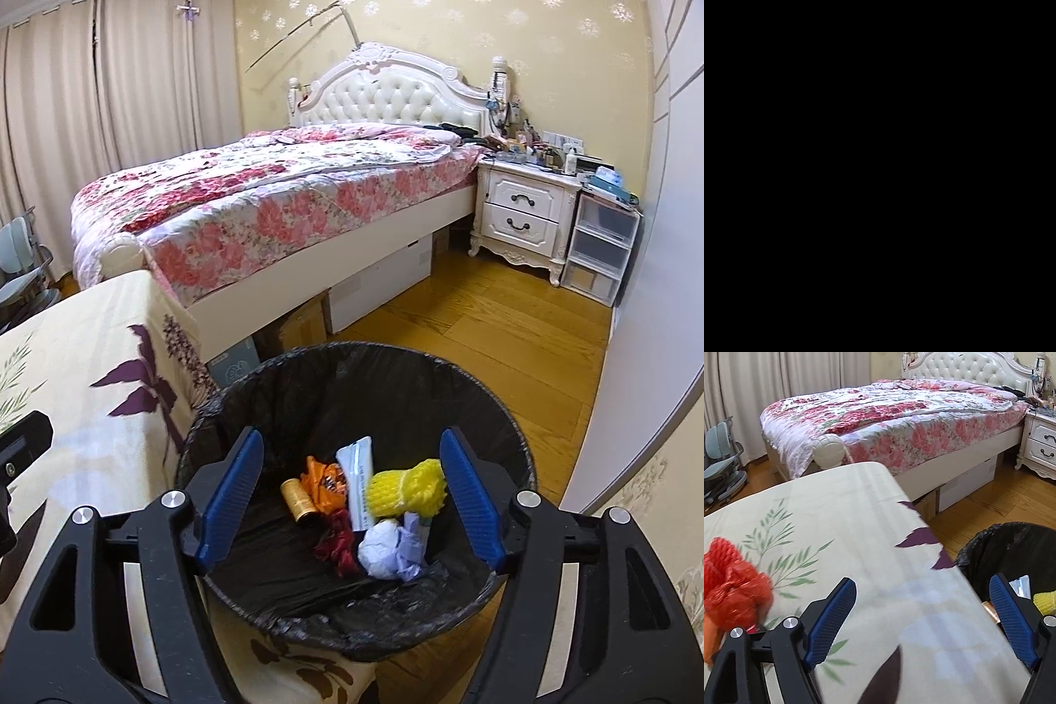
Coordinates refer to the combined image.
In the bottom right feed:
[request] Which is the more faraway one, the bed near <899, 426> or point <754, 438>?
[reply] point <754, 438>
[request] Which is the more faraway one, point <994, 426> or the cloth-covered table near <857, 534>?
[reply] point <994, 426>
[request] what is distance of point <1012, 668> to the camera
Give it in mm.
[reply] 110 mm
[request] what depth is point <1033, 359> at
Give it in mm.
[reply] 1068 mm
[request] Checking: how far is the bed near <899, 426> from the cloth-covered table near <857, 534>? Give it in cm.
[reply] 57.3 cm
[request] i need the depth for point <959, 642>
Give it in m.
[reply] 0.136 m
